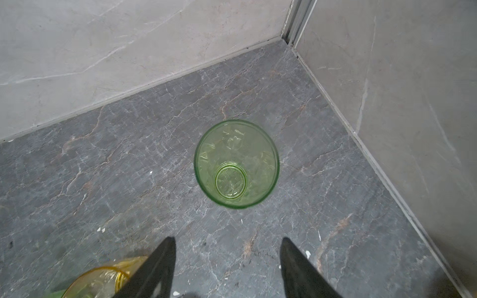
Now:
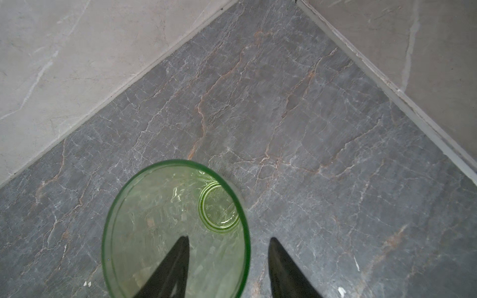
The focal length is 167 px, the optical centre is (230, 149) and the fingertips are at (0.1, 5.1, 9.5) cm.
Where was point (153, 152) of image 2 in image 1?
[181, 133]
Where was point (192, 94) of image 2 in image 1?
[219, 99]
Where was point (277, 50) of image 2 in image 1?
[283, 86]
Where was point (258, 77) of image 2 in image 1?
[268, 99]
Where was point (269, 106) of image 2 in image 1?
[273, 120]
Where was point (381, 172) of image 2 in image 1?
[340, 177]
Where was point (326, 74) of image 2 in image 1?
[312, 109]
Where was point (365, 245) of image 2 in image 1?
[326, 224]
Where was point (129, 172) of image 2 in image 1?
[158, 144]
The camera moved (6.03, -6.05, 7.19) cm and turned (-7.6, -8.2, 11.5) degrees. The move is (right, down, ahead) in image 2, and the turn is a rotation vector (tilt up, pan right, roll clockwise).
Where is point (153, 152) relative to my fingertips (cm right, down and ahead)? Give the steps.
Match in image 1: (181, 133)
Lens distortion: small
With the camera's turn undone = (181, 133) rotated by (7.6, 8.2, -11.5) degrees = (201, 119)
Parallax in x = 201 - 153 = 48 px
Pixels from centre = 201 - 230 = -29 px
Depth = (focal length * move right - pixels from centre * move ahead) / parallax = (167 * 6.03 - (-29) * 7.19) / 48 = (1007.01 - (-208.51)) / 48 = 1215.52 / 48 = 25.3 cm
Right of the camera = (x - centre x) * depth / focal length = (153 - 230) * 25.3 / 167 = -11.7 cm
Down from the camera = (y - centre y) * depth / focal length = (152 - 149) * 25.3 / 167 = 0.5 cm
Offset = (right, down, depth) - fingertips = (-11.7, 0.5, 25.3) - (0.1, 5.1, 9.5) = (-11.8, -4.6, 15.8) cm
Would closing now pinch that exact spot? no
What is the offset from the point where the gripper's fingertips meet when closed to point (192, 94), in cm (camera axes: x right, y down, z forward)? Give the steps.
Match in image 1: (219, 99)
Lens distortion: small
With the camera's turn undone = (219, 99) rotated by (7.6, 8.2, -11.5) degrees = (230, 75)
Parallax in x = 230 - 192 = 38 px
Pixels from centre = 230 - 230 = 0 px
Depth = (focal length * move right - pixels from centre * move ahead) / parallax = (167 * 6.03 - 0 * 7.19) / 38 = (1007.01 - 0) / 38 = 1007.01 / 38 = 26.5 cm
Right of the camera: about -6.0 cm
Down from the camera: about -8.1 cm
Offset = (right, down, depth) - fingertips = (-6.0, -8.1, 26.5) - (0.1, 5.1, 9.5) = (-6.1, -13.2, 17.0) cm
Would closing now pinch that exact spot? no
